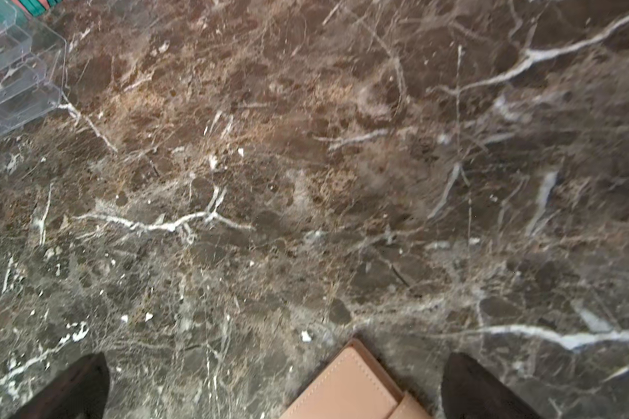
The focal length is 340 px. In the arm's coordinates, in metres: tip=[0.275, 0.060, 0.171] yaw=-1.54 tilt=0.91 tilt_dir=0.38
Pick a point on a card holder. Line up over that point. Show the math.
Card holder: at (357, 414)
Going straight down, the gripper lands at: (363, 339)
Error right in the image: about -0.006 m
Error up in the image: about -0.040 m
Image right, in the arm's axes = (cos(yaw), sin(yaw)) = (cos(-1.54), sin(-1.54)) = (0.031, -1.000)
Image up, in the arm's axes = (-sin(yaw), cos(yaw)) = (1.000, 0.031)
Move = error right * image right + error up * image up = -0.006 * (0.031, -1.000) + (-0.040) * (1.000, 0.031) = (-0.040, 0.005) m
New position = tip + move = (0.275, 0.060) + (-0.040, 0.005) = (0.235, 0.065) m
Length of the move = sqrt((-0.040)^2 + 0.005^2) = 0.040 m
Lined up before the move (within 0.02 m)? 0.040 >= 0.02, so no
